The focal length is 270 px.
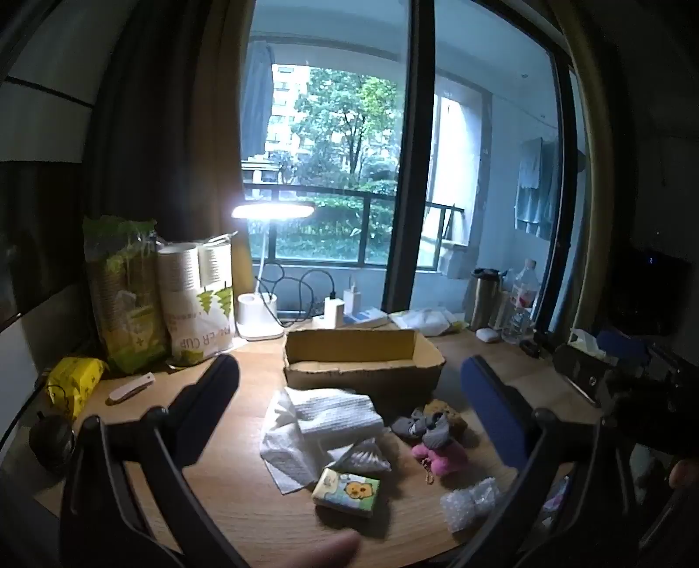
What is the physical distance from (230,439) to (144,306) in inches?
10.23

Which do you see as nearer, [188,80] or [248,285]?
[188,80]

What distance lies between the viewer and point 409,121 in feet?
2.222

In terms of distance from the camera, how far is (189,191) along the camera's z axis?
462mm

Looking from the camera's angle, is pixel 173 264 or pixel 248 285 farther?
pixel 248 285

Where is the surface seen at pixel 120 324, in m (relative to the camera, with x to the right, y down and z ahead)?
(-0.367, 0.068, 0.313)

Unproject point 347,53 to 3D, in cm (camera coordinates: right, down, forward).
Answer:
(0.2, -82.5, 70.1)

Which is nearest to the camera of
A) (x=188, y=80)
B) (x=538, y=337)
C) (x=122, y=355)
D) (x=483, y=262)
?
(x=122, y=355)

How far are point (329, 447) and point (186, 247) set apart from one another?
0.364 m

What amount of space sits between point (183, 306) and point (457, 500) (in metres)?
0.471

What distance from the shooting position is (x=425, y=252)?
2459 millimetres

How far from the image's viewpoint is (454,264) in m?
2.377

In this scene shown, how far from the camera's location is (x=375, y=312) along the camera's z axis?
27.77 inches

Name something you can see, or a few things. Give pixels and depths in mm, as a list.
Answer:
- tissue pack (347, 491): 217 mm

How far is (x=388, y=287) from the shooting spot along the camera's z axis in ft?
2.725

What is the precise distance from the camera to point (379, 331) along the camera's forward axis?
0.509 m

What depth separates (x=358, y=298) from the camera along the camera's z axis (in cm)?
67.7

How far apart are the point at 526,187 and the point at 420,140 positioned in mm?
1542
